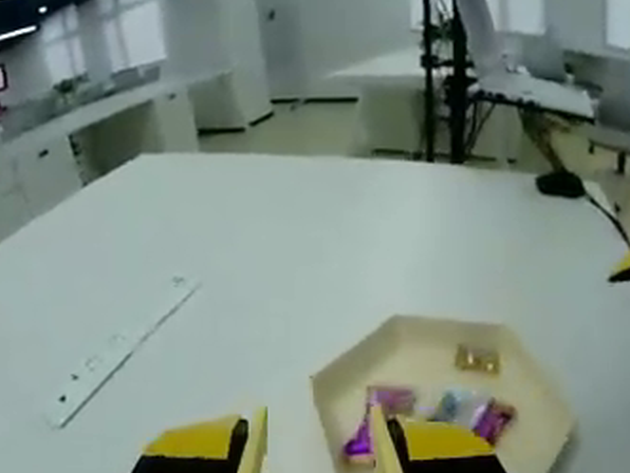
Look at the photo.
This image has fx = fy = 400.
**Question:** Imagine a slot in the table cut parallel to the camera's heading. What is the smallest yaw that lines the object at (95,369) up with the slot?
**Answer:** 29°

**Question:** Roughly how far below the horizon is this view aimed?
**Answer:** 30°

